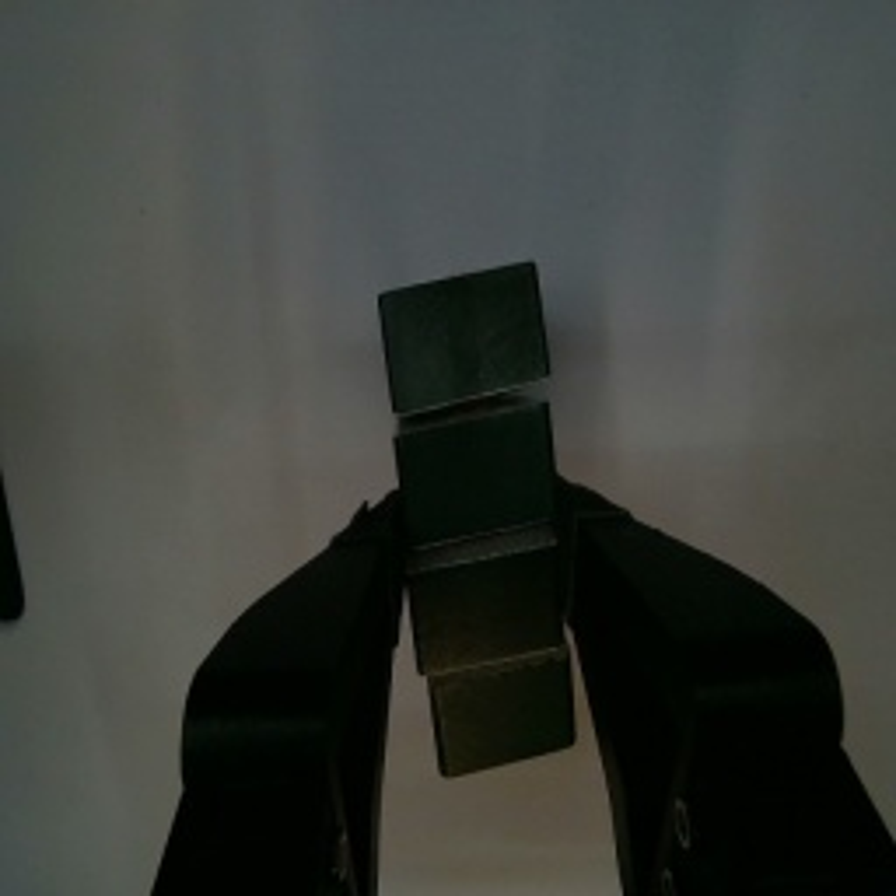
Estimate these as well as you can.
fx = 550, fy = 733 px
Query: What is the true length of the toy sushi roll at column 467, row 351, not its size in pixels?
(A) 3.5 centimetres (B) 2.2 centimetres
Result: (A) 3.5 centimetres
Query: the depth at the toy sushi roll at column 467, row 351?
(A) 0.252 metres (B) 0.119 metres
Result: (B) 0.119 metres
